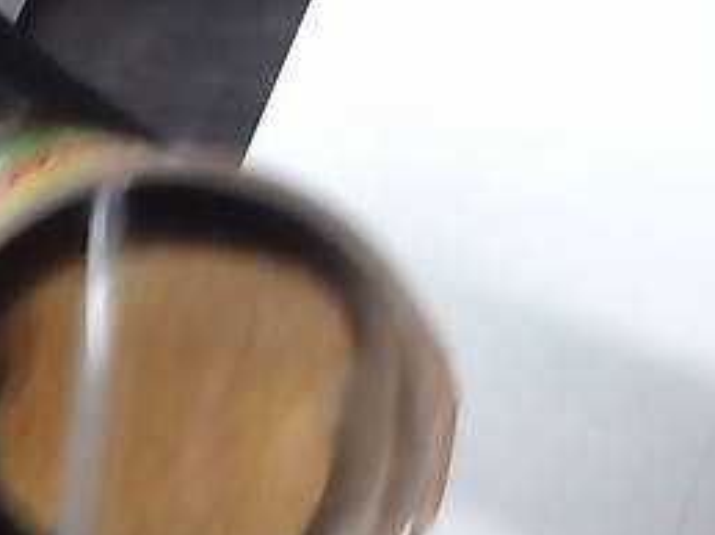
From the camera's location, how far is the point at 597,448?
404 mm

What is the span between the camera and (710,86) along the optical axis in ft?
1.38

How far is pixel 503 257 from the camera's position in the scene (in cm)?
47.1

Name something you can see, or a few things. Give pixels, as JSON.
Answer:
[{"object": "chips", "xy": [175, 415]}]

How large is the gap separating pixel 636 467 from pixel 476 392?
0.263 ft

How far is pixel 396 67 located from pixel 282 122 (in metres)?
0.09

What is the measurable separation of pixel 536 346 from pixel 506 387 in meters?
0.02

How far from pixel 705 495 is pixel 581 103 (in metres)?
0.16

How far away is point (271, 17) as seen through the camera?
1950 millimetres

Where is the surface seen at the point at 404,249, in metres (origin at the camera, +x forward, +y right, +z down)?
(0.524, 0.019, -0.008)

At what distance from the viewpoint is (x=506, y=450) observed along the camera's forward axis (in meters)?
0.44

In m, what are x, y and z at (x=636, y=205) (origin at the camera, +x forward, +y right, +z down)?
(0.427, 0.092, -0.021)

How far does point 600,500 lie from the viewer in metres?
0.40

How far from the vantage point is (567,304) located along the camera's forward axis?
0.44 meters

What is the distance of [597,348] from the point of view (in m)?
0.42
